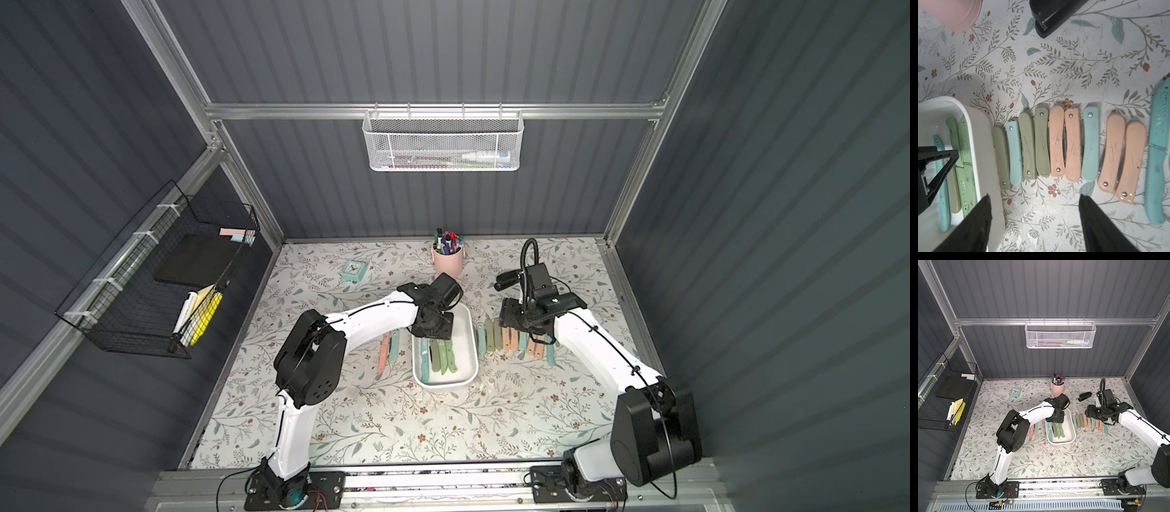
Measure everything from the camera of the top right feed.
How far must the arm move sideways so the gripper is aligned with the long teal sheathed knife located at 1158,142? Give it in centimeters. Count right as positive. 14.8
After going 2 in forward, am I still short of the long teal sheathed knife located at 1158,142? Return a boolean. true
